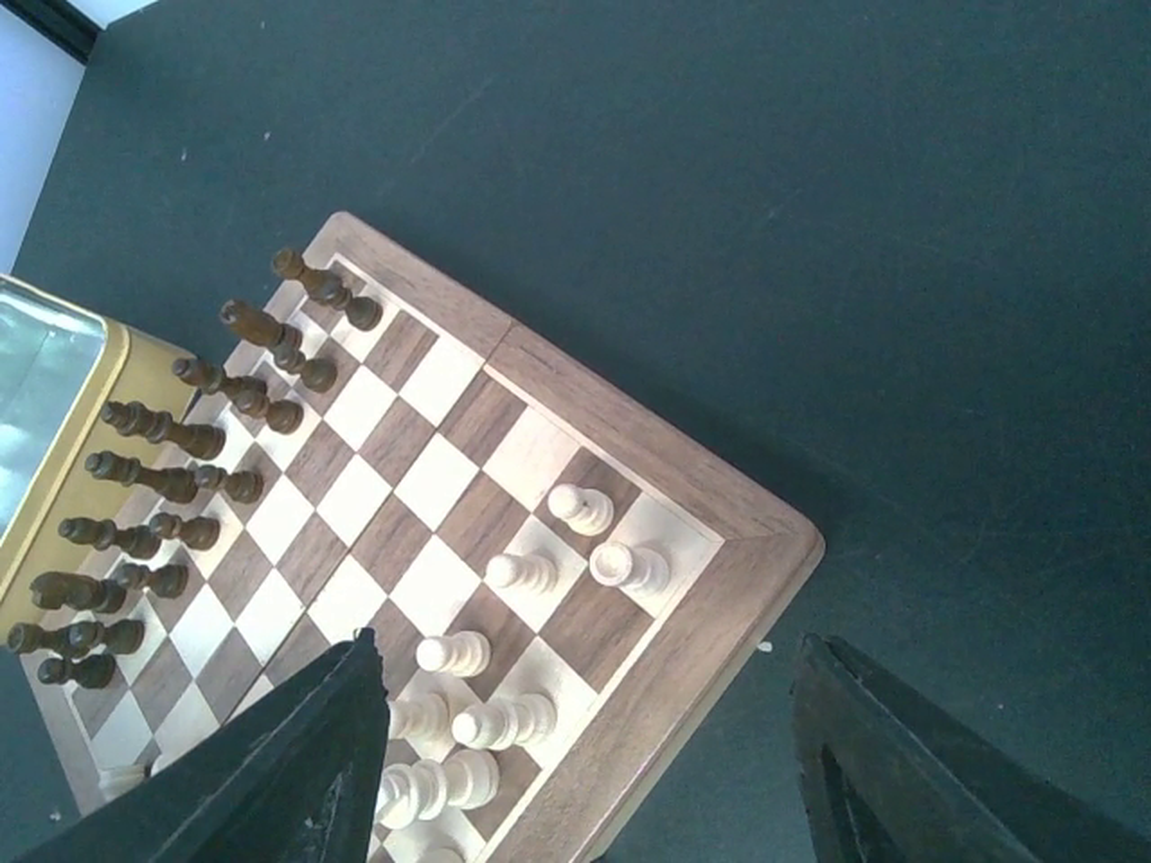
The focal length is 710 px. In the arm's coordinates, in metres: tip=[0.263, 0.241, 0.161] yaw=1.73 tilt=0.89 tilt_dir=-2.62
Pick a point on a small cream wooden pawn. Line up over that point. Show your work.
Small cream wooden pawn: at (585, 511)
Spot straight below the gripper: (781, 688)
Offset right in the image ≈ -0.049 m
Offset up in the image ≈ 0.054 m
Image right, in the arm's axes = (cos(yaw), sin(yaw)) = (cos(1.73), sin(1.73)) = (-0.159, 0.987)
Image up, in the arm's axes = (-sin(yaw), cos(yaw)) = (-0.987, -0.159)
Move = offset right × image right + offset up × image up = -0.049 × (-0.159, 0.987) + 0.054 × (-0.987, -0.159) = (-0.046, -0.057) m
New position = tip + move = (0.263, 0.241) + (-0.046, -0.057) = (0.217, 0.184) m
Distance to move = √((-0.046)² + (-0.057)²) = 0.073 m
Lined up before moving (within 0.02 m)? 0.073 ≥ 0.02, so no
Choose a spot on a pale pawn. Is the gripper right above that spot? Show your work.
Pale pawn: at (509, 570)
Spot straight below the gripper: (781, 688)
Offset right in the image ≈ -0.072 m
Offset up in the image ≈ 0.036 m
Image right, in the arm's axes = (cos(yaw), sin(yaw)) = (cos(1.73), sin(1.73)) = (-0.159, 0.987)
Image up, in the arm's axes = (-sin(yaw), cos(yaw)) = (-0.987, -0.159)
Move = offset right × image right + offset up × image up = -0.072 × (-0.159, 0.987) + 0.036 × (-0.987, -0.159) = (-0.024, -0.077) m
New position = tip + move = (0.263, 0.241) + (-0.024, -0.077) = (0.239, 0.164) m
Distance to move = √((-0.024)² + (-0.077)²) = 0.081 m
Lined up (within 0.02 m)? 0.081 ≥ 0.02, so no
